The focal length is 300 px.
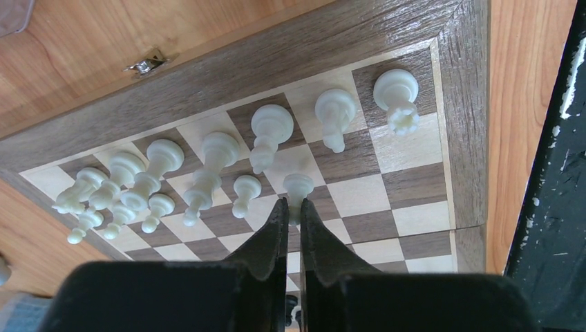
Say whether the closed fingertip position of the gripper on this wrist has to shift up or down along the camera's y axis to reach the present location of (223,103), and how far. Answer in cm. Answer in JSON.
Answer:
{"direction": "up", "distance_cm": 4.8}

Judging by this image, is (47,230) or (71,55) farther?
(47,230)

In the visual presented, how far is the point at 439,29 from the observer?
10.9cm

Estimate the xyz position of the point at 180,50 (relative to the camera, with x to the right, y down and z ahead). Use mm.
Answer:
(-60, -60, 150)

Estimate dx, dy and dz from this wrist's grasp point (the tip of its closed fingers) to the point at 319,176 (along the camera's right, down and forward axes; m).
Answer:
(0.013, -0.014, 0.015)

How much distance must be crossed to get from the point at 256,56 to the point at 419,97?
7.1 centimetres

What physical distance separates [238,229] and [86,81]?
0.418ft

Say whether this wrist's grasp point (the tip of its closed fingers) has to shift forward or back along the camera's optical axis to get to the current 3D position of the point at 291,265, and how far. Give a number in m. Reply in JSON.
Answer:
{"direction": "forward", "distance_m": 0.080}

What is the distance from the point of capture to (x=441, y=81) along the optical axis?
122mm

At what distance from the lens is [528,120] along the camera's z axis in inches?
6.18

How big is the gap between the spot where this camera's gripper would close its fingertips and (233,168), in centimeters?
4.3

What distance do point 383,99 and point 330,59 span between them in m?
0.03

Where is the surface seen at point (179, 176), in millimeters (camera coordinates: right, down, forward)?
(-70, 4, 176)

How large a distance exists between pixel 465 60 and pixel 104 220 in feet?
0.80

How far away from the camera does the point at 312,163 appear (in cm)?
15.9

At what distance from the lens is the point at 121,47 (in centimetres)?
15.3

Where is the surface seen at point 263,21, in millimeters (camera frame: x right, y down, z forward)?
(-15, -64, 130)

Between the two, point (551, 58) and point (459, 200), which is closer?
point (551, 58)

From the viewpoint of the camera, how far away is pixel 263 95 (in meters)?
0.14

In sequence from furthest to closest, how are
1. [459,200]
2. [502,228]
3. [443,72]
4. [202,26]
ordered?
[502,228], [459,200], [202,26], [443,72]

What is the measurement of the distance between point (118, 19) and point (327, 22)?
0.10m

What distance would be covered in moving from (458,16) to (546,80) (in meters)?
0.07

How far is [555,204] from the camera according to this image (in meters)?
0.20

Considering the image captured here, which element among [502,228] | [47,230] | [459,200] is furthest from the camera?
[47,230]

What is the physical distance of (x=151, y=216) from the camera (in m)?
0.20

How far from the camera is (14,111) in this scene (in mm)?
189
